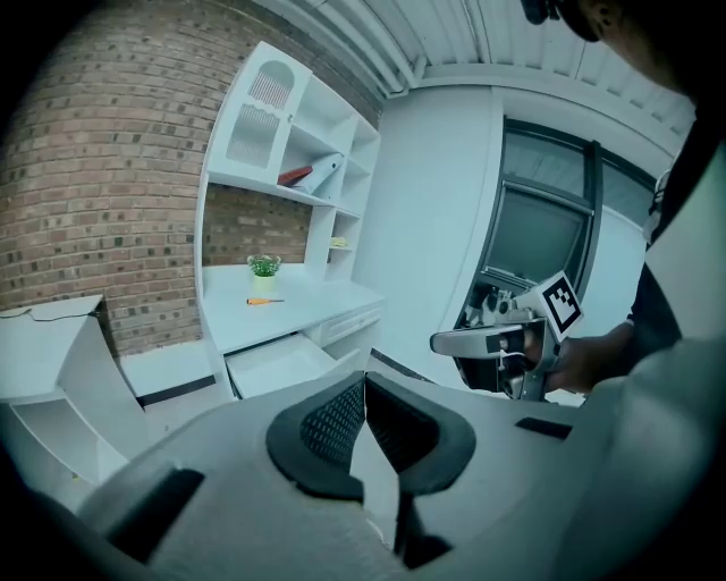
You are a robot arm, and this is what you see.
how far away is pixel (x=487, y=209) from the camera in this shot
Pixel (x=487, y=209) sits about 98.2 cm away.
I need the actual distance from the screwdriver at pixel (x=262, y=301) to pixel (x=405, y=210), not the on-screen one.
I'd say 120.6 cm.
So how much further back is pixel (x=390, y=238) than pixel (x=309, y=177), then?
My estimate is 59.0 cm.
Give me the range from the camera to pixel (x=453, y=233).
113.4 cm or so.
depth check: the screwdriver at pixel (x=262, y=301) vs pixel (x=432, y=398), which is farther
I'd go with the screwdriver at pixel (x=262, y=301).
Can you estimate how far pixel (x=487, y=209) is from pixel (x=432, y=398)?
I'd say 138.4 cm.
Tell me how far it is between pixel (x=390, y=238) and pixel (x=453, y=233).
approx 49.7 cm
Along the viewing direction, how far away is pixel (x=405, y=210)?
About 129.6 cm.
